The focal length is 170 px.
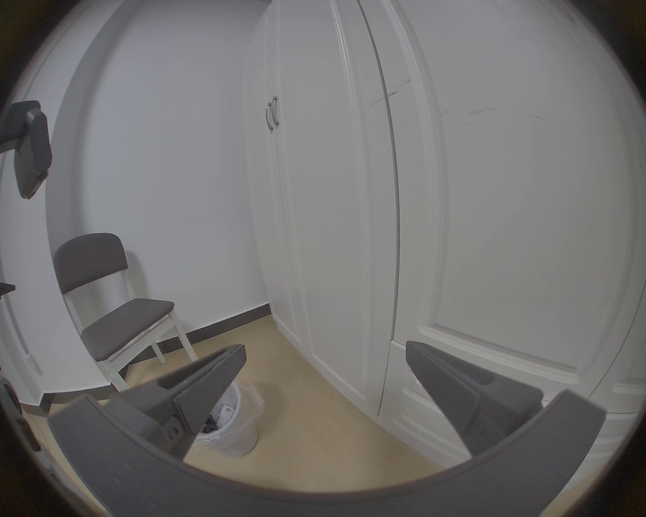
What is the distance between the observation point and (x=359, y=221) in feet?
1.05

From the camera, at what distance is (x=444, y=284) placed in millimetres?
219

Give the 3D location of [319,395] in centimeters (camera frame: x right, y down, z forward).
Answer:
(-1.6, 56.5, 61.3)

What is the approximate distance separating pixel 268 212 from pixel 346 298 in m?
0.47

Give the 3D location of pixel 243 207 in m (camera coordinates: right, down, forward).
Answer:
(-0.498, -0.321, 1.004)

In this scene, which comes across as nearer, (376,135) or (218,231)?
(376,135)

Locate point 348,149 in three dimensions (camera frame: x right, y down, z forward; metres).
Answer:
(0.048, -0.206, 0.293)

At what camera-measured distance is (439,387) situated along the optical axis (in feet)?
0.19

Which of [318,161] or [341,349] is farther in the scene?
[341,349]

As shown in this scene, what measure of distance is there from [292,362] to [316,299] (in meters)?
0.50

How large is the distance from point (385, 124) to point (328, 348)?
0.62 metres

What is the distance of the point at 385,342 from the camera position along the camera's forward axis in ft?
1.11

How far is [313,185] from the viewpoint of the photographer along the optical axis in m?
0.40

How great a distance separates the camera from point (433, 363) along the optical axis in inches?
2.59

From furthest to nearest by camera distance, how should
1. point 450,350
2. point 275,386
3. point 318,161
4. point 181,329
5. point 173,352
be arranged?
point 173,352, point 275,386, point 181,329, point 318,161, point 450,350

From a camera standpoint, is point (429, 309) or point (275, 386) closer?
point (429, 309)

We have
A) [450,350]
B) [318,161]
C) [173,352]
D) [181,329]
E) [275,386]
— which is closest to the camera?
[450,350]

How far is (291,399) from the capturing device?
60.1 cm

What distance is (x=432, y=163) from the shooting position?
19.0cm

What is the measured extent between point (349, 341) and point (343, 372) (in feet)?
0.58

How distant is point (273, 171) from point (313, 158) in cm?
24.5

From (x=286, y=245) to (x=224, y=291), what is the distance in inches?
27.62

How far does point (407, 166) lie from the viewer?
219 millimetres
